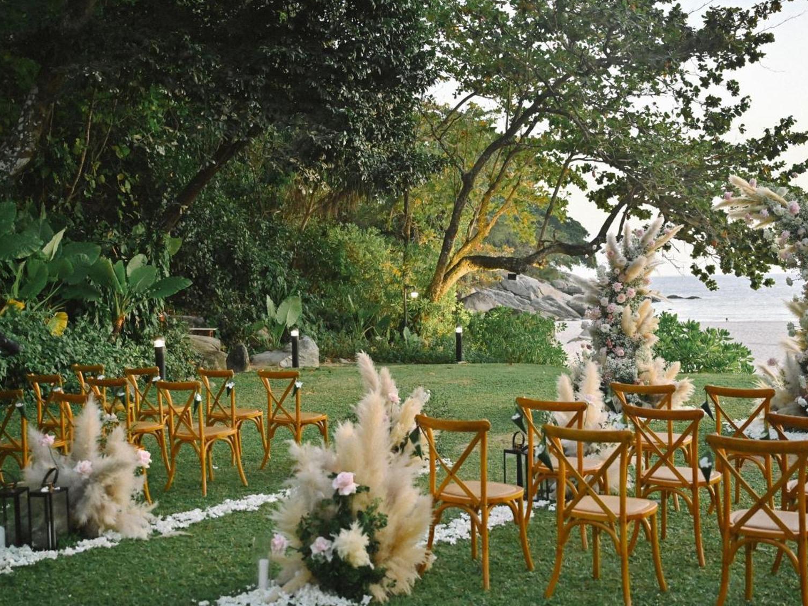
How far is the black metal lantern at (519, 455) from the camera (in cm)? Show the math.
Endpoints: (520, 431), (516, 485)
Physical span ≈ 34.3 cm
Apparent span = √((520 − 516)² + (485 − 431)²) = 54 px
Focal length ≈ 840 px
Depth = focal length × physical span ÷ apparent span = 840 × 34.3 ÷ 54 = 533.6 cm
